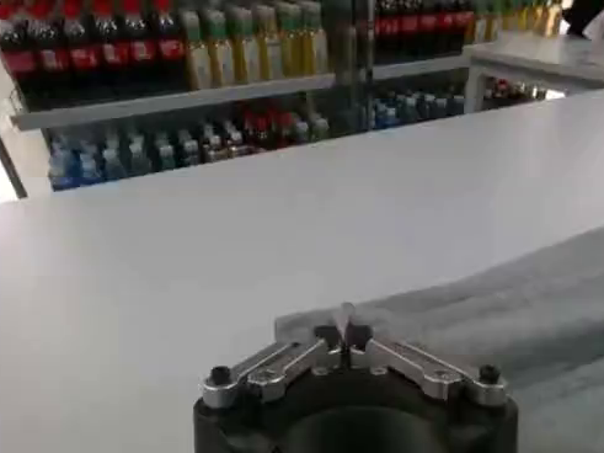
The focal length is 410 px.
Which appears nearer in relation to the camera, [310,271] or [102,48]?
[310,271]

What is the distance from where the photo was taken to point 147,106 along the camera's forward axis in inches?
44.37

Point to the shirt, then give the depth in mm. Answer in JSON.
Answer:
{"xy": [588, 308], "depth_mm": 247}

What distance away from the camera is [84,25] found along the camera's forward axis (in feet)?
3.43

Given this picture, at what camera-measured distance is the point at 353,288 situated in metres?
0.29

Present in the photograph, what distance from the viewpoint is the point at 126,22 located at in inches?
41.94

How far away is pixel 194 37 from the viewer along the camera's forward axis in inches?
44.48

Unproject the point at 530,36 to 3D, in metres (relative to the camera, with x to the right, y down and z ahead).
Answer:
(0.666, -0.553, 1.153)

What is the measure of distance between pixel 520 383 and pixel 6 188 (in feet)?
6.55

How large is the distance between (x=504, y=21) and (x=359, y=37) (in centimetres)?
66.0

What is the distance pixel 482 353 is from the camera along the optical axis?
21.4 centimetres

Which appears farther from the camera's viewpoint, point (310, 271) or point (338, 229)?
point (338, 229)

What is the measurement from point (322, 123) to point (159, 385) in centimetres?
121.3

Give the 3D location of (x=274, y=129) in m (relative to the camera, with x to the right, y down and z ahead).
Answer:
(-0.085, -0.309, 1.308)

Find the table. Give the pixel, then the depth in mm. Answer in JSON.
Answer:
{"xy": [169, 248], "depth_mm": 350}

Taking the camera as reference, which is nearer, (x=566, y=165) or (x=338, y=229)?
(x=338, y=229)

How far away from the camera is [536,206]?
0.37m

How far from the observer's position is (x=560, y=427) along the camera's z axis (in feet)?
0.60
